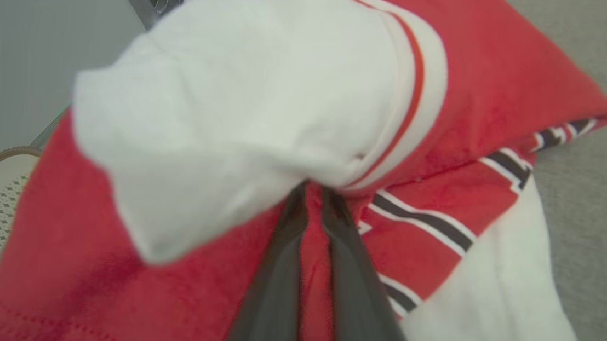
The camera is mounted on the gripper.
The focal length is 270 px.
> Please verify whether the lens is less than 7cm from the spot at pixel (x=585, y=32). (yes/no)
no
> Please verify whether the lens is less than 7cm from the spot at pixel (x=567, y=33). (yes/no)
no
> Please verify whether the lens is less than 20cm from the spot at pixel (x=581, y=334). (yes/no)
yes
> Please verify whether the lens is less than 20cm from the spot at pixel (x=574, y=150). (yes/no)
yes
